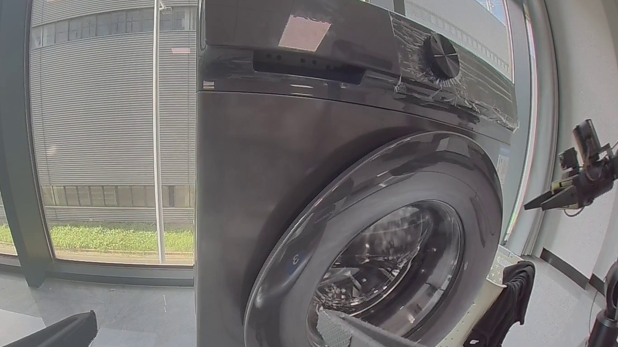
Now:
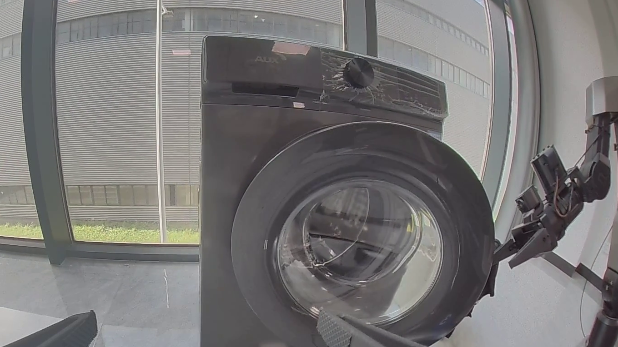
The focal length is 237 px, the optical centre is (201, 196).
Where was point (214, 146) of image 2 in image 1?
[220, 169]
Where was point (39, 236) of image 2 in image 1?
[16, 254]
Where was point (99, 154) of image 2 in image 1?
[79, 161]
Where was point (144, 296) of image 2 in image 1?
[132, 332]
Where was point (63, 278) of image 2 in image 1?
[43, 304]
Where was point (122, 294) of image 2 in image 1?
[106, 329]
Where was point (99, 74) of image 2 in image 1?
[79, 66]
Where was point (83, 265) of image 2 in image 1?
[65, 289]
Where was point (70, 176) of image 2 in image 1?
[47, 186]
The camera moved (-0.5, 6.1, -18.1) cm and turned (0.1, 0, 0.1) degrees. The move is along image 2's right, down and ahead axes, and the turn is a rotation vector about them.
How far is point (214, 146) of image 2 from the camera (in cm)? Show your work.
Same point in image 1: (220, 169)
Lens distortion: small
Without the rotation = (220, 169) rotated by (-0.1, 0, -0.1) degrees = (220, 169)
Shift in y = 169 - 146 = 23 px
Pixels from centre = 169 - 196 = -27 px
Depth = (focal length * move down - pixels from centre * move ahead) / shift = (237 * 6.1 - (-27) * (-18.1)) / 23 = (1445.7 - 488.7) / 23 = 957 / 23 = 41.6 cm
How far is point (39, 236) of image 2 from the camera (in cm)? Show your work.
Same point in image 1: (16, 254)
Lens distortion: too large to triangulate
Depth ≈ 118.8 cm
